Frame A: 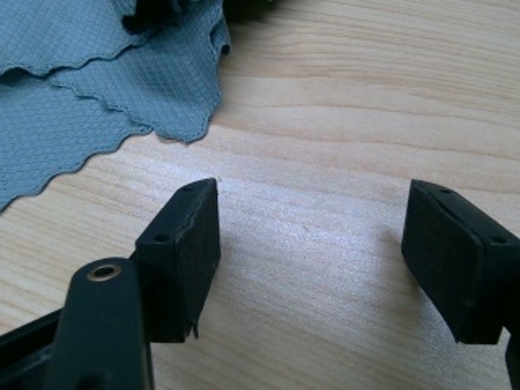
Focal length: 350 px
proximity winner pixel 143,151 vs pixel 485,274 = pixel 485,274
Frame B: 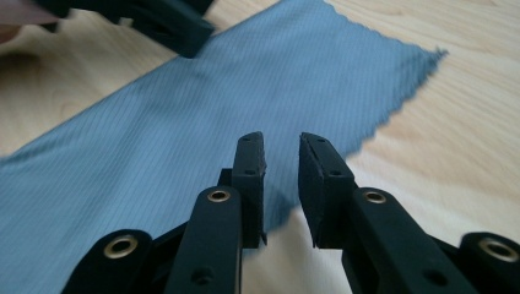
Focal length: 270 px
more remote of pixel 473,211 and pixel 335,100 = pixel 335,100
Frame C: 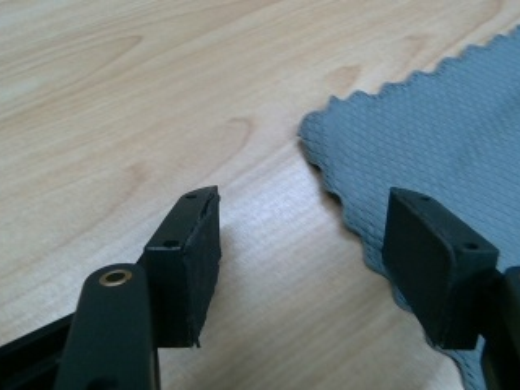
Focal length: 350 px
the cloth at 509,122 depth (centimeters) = 12.8
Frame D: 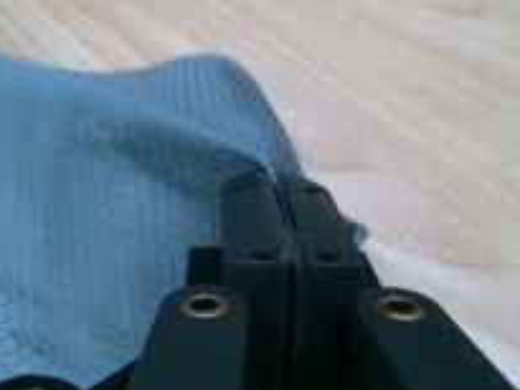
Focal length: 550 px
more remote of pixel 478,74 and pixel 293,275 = pixel 478,74
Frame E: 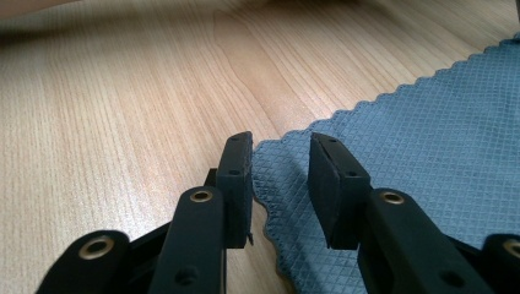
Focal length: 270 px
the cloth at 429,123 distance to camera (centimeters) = 12.8
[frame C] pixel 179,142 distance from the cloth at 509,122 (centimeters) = 12.2
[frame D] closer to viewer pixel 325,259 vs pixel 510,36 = pixel 325,259
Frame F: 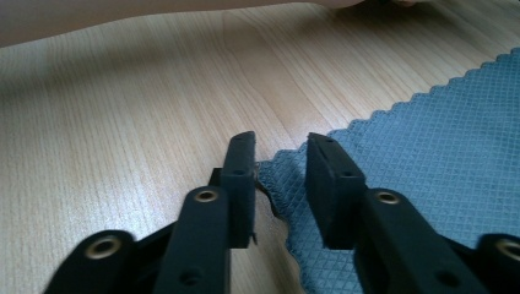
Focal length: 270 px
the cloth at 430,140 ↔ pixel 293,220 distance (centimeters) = 8.1
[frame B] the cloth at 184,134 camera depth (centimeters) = 14.4
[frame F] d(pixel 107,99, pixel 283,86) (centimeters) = 8.8
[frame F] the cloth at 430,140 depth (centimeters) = 12.5
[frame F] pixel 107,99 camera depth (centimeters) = 13.0
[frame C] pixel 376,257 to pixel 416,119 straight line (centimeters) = 5.7
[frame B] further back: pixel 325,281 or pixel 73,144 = pixel 73,144
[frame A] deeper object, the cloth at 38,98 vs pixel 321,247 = cloth at 38,98
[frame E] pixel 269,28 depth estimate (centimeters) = 16.4
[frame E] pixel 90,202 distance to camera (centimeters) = 10.6
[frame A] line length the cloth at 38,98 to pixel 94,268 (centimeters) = 10.8
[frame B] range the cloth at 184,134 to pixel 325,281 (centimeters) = 9.8
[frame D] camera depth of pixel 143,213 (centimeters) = 14.8
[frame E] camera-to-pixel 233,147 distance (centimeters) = 8.8
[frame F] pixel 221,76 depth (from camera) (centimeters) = 14.0
